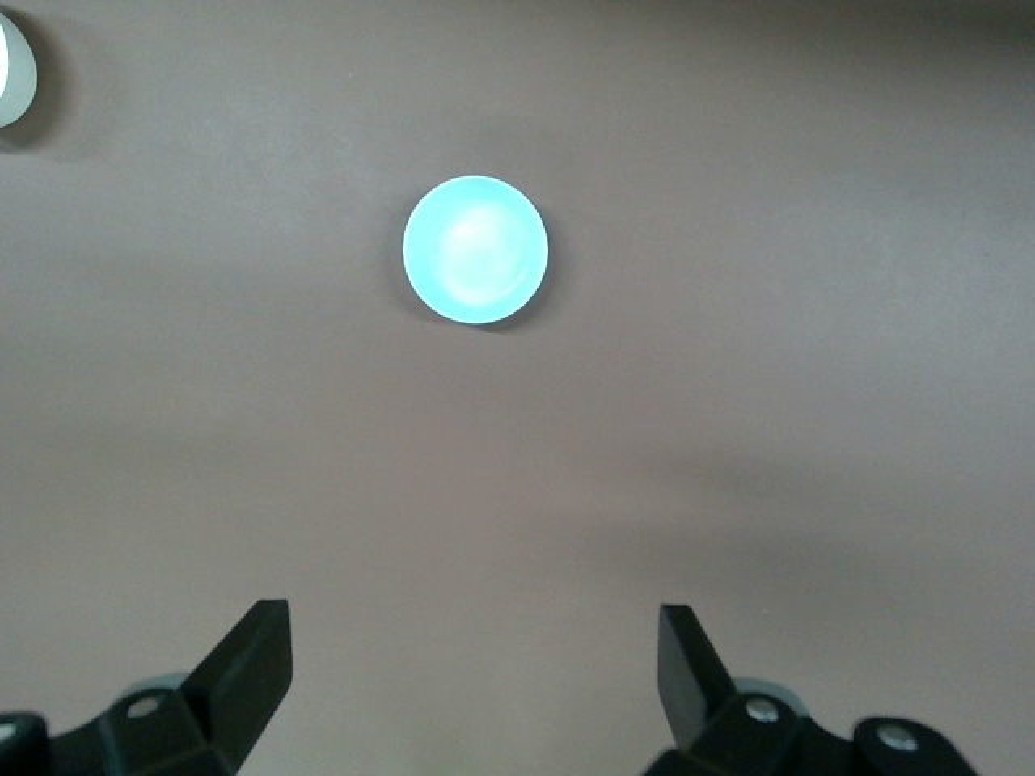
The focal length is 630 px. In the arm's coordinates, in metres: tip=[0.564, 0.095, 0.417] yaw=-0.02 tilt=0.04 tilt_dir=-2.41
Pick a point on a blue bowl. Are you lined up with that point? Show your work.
Blue bowl: at (476, 251)
Where the gripper would land: (516, 393)
Gap right in the image ≈ -0.034 m
Gap up in the image ≈ 0.127 m
Image right, in the arm's axes = (cos(yaw), sin(yaw)) = (cos(-0.02), sin(-0.02)) = (1.000, -0.020)
Image up, in the arm's axes = (-sin(yaw), cos(yaw)) = (0.020, 1.000)
Move = gap right * image right + gap up * image up = -0.034 * (1.000, -0.020) + 0.127 * (0.020, 1.000) = (-0.031, 0.128) m
Target = tip + move = (0.564, 0.095) + (-0.031, 0.128) = (0.533, 0.223) m
Length of the move = sqrt((-0.031)^2 + 0.128^2) = 0.132 m
Lined up (within 0.02 m)? 0.132 >= 0.02, so no
